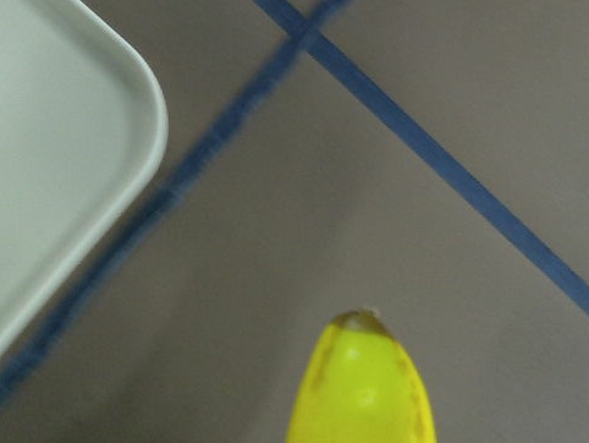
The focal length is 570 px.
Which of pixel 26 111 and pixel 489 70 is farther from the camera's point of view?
pixel 489 70

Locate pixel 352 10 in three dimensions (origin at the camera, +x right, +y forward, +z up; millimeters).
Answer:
(24, 235, 88)

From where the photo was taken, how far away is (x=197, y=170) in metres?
0.23

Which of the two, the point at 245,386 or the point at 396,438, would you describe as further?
the point at 245,386

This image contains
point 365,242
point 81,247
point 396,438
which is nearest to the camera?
point 396,438

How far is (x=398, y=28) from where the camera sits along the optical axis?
23.8 cm

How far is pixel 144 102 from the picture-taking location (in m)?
0.22

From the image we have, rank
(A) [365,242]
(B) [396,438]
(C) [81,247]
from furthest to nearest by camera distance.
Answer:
(A) [365,242], (C) [81,247], (B) [396,438]

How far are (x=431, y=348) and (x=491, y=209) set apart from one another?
65mm

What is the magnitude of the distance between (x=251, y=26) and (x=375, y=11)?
53mm

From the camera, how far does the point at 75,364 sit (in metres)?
0.22

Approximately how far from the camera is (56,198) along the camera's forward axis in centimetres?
21.6

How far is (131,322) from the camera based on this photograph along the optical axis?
22.3 centimetres

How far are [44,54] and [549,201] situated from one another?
0.22 meters

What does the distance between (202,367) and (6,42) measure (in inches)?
5.69

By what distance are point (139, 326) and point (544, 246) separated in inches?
6.84

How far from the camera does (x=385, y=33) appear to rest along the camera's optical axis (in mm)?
237

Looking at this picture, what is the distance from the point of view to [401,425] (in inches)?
5.78

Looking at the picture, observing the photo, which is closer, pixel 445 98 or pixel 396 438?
pixel 396 438

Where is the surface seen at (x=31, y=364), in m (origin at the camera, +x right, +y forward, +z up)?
(-0.099, 0.217, -0.054)

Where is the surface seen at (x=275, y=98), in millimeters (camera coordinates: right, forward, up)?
(-8, 231, 50)

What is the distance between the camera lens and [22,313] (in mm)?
211

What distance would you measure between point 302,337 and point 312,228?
44 mm
